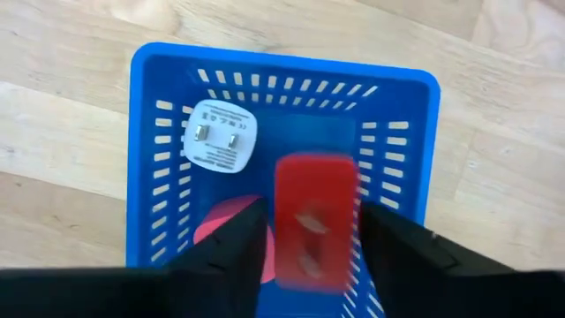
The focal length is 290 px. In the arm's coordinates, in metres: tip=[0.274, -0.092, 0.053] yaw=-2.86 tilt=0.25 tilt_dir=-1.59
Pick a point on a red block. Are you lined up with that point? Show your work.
Red block: at (315, 222)
Where the gripper would land: (310, 207)
Gap right in the picture ≈ 0.001 m
Gap up in the picture ≈ -0.003 m
Picture right, in the arm's axes = (cos(yaw), sin(yaw)) = (cos(-2.86), sin(-2.86)) = (-0.961, -0.278)
Picture up, in the arm's axes = (-sin(yaw), cos(yaw)) = (0.278, -0.961)
Move = gap right × picture right + gap up × picture up = 0.001 × (-0.961, -0.278) + (-0.003) × (0.278, -0.961) = (-0.002, 0.003) m
Goal = tip + move = (0.274, -0.092) + (-0.002, 0.003) = (0.272, -0.089) m
Length of the move = √((-0.002)² + 0.003²) = 0.004 m
Lined up (within 0.02 m)? 0.004 < 0.02, so yes
